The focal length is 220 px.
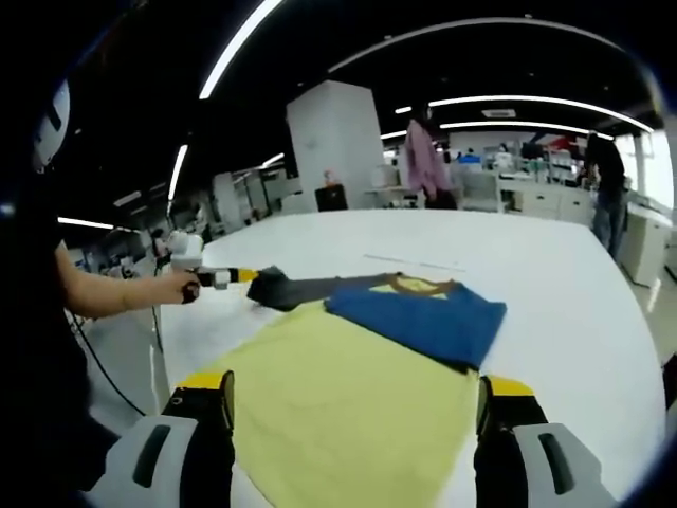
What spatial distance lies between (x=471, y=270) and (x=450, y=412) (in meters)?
0.329

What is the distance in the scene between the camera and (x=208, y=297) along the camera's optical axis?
0.568 m

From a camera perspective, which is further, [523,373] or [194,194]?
[194,194]

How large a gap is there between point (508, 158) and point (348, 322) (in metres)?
6.042

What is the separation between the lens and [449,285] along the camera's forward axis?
39.1 centimetres

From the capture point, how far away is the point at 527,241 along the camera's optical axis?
49.6cm

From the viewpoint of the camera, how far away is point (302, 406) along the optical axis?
8.78 inches

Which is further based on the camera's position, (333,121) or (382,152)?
(382,152)

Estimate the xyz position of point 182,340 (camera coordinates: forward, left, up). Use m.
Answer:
(0.384, 0.380, -0.153)

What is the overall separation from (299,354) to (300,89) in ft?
12.676

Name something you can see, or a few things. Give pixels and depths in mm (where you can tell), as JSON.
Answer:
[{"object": "blue panel", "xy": [424, 318], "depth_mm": 323}, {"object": "white bench", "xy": [570, 286]}, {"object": "pale yellow template sheet", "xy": [339, 413], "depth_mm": 209}]

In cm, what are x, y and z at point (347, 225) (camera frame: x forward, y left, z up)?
(101.8, 1.7, 21.3)

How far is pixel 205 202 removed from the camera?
4419 mm

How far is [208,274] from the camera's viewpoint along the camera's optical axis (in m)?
0.357

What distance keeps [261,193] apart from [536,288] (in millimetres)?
5769

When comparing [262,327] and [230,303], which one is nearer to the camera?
[262,327]

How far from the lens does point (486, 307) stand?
12.00 inches

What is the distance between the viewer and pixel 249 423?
0.202 m
